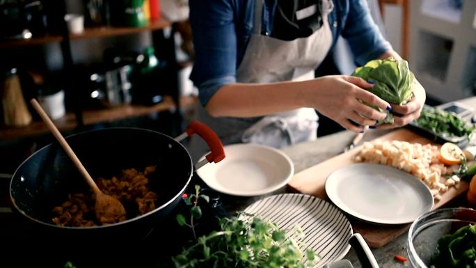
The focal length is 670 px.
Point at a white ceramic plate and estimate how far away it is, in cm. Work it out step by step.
Location: (379, 193)
Edge pixels: (326, 184), (432, 203)
Span in the image = sqrt((432 - 326)^2 + (203 - 184)^2) = 108 px
True span ≈ 20.6 cm
Depth = focal length * true span / span in the image = 670 * 20.6 / 108 = 127.8 cm
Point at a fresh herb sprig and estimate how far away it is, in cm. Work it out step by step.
Location: (193, 210)
Edge pixels: (193, 237), (199, 185)
Span in the image = sqrt((199 - 193)^2 + (237 - 185)^2) = 52 px
True span ≈ 7.9 cm
Depth = focal length * true span / span in the image = 670 * 7.9 / 52 = 101.8 cm
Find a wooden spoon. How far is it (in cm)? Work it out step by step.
Location: (102, 199)
Edge pixels: (33, 99), (117, 221)
Span in the image = sqrt((117 - 33)^2 + (221 - 99)^2) = 148 px
True span ≈ 25.0 cm
Depth = focal length * true span / span in the image = 670 * 25.0 / 148 = 113.2 cm
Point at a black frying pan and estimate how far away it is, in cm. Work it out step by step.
Location: (106, 163)
Edge pixels: (10, 193), (223, 151)
Span in the image = sqrt((223 - 10)^2 + (193 - 151)^2) = 217 px
True span ≈ 38.7 cm
Depth = focal length * true span / span in the image = 670 * 38.7 / 217 = 119.5 cm
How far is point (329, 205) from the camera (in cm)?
123.8
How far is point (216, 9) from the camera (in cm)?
137.7
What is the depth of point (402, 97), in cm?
126.5
